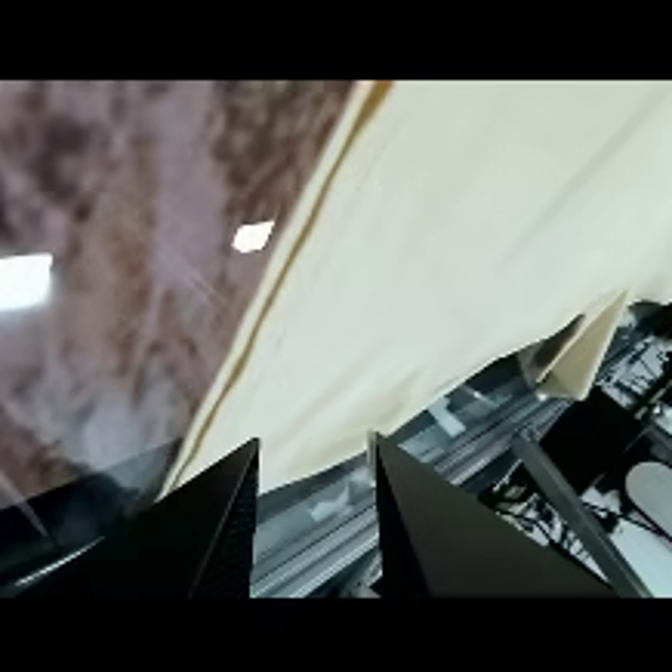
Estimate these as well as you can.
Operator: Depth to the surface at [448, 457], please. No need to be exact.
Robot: 0.61 metres
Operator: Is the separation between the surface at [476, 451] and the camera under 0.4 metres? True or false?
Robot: false
